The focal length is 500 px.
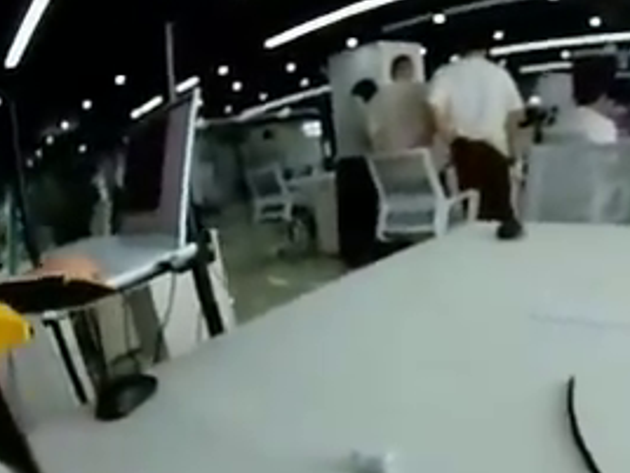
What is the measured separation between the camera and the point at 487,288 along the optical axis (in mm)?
769

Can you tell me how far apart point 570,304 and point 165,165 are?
66.5 cm

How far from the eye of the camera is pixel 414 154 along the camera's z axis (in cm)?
279.1

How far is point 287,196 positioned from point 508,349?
463.0 cm

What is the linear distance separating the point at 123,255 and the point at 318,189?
3980 millimetres

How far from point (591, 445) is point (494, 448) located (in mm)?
80

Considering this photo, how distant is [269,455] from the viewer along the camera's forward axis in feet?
1.405

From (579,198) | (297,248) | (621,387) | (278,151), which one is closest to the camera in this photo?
(621,387)

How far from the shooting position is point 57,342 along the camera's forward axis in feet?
4.855

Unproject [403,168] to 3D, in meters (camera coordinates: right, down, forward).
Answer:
(0.510, -0.404, 2.904)

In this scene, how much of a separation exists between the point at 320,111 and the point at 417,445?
5.492 m

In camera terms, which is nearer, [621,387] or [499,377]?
[621,387]

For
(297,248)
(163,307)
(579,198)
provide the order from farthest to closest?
(297,248) > (163,307) > (579,198)

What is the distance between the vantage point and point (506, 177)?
3.012 meters

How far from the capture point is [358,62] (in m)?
5.259

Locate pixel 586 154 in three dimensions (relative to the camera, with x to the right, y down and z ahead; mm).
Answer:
(709, -237, 1180)

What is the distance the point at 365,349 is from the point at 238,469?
25.8cm

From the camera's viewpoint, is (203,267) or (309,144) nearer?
(203,267)

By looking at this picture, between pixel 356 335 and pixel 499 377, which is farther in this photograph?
pixel 356 335

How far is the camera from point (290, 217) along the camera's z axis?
5051 mm

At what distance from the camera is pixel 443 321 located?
66.3cm

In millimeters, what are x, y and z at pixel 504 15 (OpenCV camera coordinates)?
(2098, -2752, 5345)

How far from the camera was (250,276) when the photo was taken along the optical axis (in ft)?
14.470
